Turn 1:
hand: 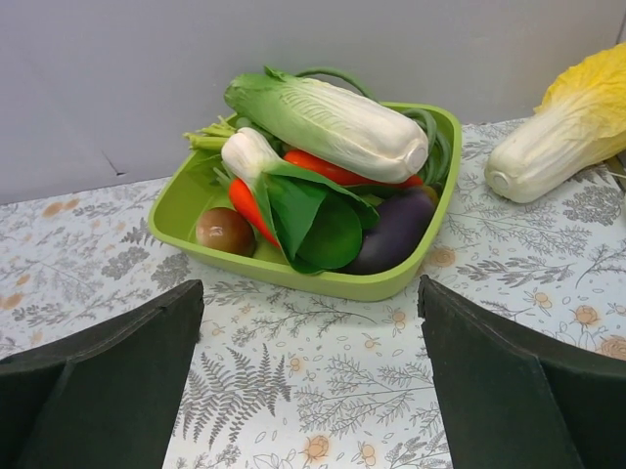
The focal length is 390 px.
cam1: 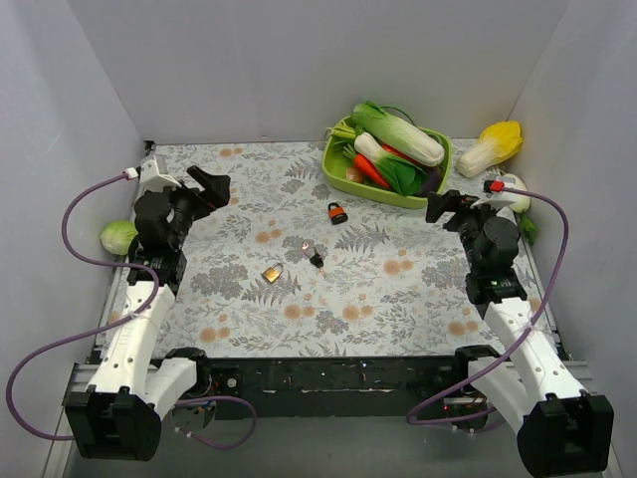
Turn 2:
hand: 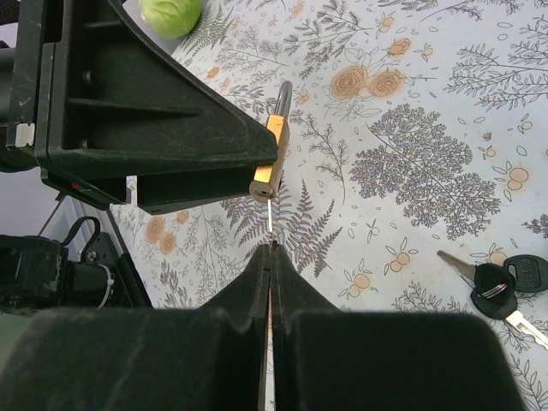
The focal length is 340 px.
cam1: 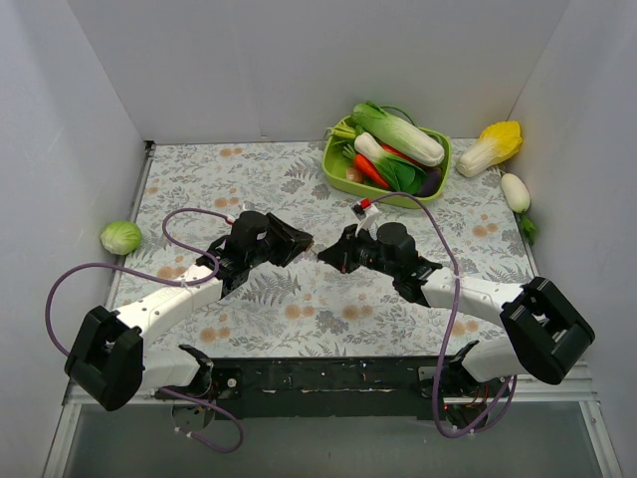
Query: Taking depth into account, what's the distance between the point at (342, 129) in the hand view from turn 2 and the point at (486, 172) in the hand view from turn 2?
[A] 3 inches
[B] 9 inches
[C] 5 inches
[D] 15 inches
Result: [C] 5 inches
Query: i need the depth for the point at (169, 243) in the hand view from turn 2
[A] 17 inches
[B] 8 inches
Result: [A] 17 inches
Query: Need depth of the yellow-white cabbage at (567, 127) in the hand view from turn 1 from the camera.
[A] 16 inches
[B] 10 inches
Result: [A] 16 inches
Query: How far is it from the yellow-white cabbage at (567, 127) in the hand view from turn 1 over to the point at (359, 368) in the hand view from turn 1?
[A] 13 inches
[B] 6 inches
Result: [A] 13 inches
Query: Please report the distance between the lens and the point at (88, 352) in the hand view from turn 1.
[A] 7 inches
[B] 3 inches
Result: [B] 3 inches
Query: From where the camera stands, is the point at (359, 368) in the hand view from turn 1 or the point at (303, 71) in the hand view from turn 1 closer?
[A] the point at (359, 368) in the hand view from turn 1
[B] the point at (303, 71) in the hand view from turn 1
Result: [A] the point at (359, 368) in the hand view from turn 1
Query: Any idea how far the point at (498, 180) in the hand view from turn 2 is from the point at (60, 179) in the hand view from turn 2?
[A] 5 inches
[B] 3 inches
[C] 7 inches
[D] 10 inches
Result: [D] 10 inches
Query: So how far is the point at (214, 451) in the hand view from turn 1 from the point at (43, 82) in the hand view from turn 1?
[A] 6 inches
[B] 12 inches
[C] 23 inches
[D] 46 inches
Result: [C] 23 inches
